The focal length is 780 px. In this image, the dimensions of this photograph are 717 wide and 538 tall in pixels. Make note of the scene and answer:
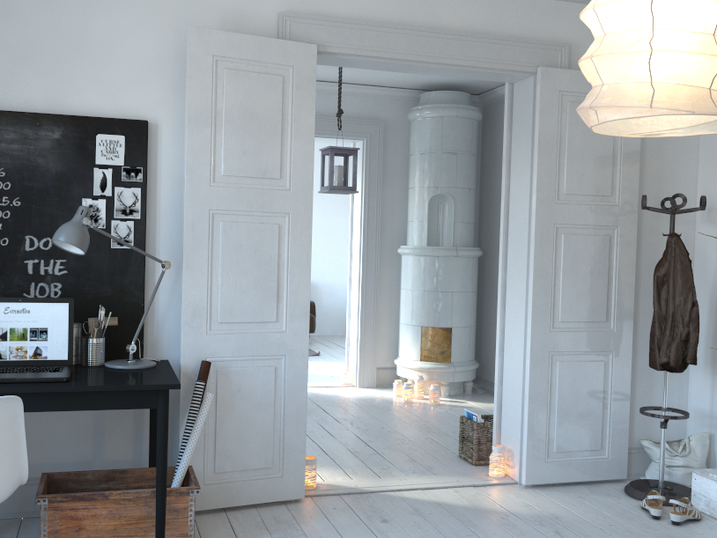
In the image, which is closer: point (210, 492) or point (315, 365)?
point (210, 492)

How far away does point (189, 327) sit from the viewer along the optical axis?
12.2 ft

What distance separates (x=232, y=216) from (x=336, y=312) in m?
7.72

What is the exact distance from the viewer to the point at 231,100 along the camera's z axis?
3.76 metres

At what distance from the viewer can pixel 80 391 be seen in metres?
2.99

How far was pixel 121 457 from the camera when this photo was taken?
380 centimetres

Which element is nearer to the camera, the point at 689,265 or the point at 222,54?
the point at 222,54

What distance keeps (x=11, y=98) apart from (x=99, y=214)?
67 cm

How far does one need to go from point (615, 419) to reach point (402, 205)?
11.2ft

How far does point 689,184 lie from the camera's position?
4783 mm

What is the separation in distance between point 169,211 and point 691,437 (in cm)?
323

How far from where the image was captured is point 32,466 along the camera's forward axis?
367 cm

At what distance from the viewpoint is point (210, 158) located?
3.72 m

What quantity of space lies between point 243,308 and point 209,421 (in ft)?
1.88

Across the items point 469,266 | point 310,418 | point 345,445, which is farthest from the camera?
point 469,266

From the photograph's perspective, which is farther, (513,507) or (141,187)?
(513,507)

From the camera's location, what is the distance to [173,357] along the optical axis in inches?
152

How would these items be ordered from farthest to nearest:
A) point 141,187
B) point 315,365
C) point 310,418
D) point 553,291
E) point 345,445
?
point 315,365
point 310,418
point 345,445
point 553,291
point 141,187

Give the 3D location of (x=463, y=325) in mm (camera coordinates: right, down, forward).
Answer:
(937, 504, 7022)

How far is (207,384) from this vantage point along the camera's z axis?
3765 mm

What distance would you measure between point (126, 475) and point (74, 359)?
22.7 inches

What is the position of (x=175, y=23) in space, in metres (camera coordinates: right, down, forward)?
(-0.90, -1.21, 3.80)

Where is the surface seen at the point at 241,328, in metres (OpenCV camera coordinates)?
(-0.58, 0.30, 3.84)
